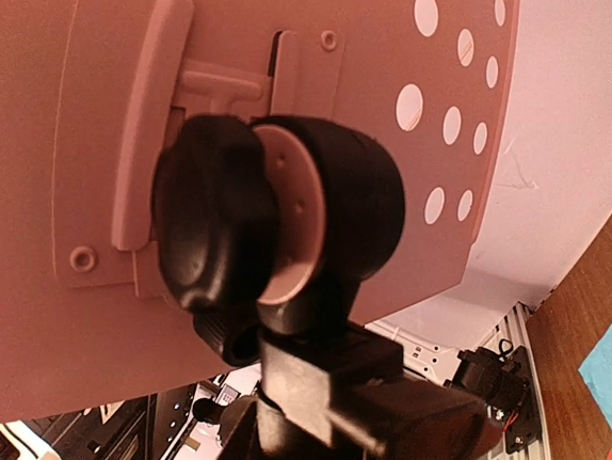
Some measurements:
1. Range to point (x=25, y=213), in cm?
Point (x=25, y=213) lies at roughly 6.5 cm from the camera.
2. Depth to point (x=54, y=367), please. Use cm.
From the viewpoint of this photo, point (x=54, y=367) is 7.8 cm away.
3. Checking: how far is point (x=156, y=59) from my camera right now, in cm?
Point (x=156, y=59) is at a depth of 7.0 cm.
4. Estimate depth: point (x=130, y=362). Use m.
Relative to the camera, point (x=130, y=362) sits at a depth of 0.094 m.
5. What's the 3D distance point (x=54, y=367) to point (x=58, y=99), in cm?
The distance separating point (x=54, y=367) and point (x=58, y=99) is roughly 7.0 cm.
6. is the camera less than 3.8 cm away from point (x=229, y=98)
No.
